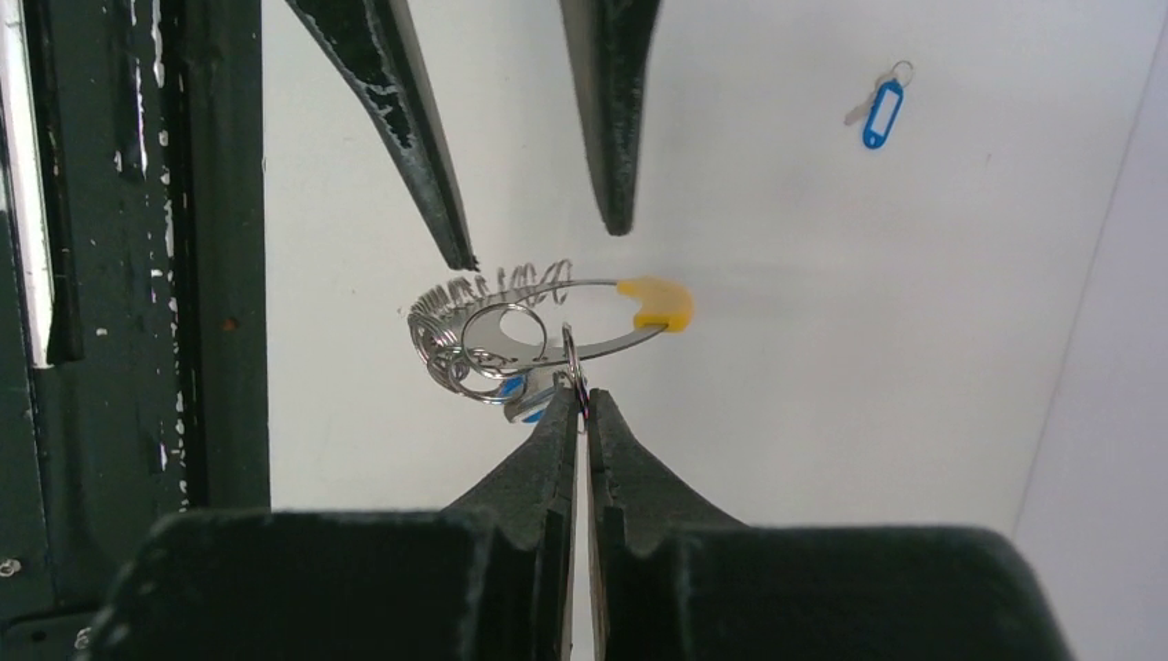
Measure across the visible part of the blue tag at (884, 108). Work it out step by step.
Actual span ≈ 4.9 cm
Edge pixels: (870, 147), (896, 80)
Apparent span = √((896 − 870)² + (147 − 80)²) = 72 px
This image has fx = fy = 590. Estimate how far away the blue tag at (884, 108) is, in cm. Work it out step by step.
Distance from the camera = focal length × actual span / apparent span = 590 × 4.9 / 72 = 40.2 cm
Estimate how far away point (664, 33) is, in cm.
35.6
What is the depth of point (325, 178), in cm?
30.9
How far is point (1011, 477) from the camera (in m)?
0.593
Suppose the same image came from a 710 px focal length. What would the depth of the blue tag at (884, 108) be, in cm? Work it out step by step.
Distance from the camera = focal length × actual span / apparent span = 710 × 4.9 / 72 = 48.3 cm
